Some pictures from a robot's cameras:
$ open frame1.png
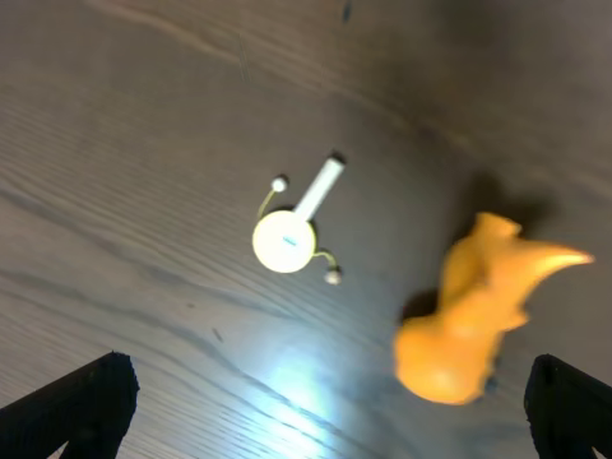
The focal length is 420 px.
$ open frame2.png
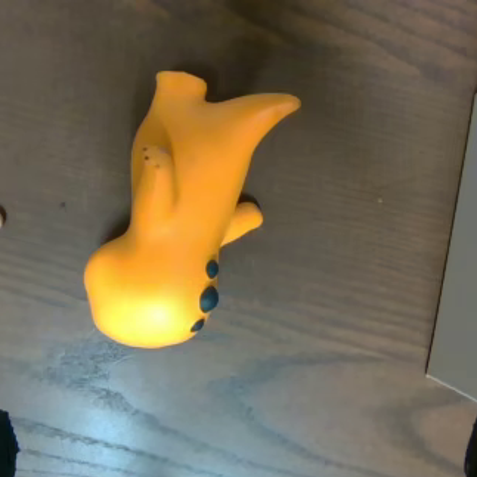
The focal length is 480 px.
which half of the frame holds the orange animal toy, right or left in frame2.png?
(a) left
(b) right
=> (a)
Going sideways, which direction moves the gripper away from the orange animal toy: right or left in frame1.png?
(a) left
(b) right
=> (a)
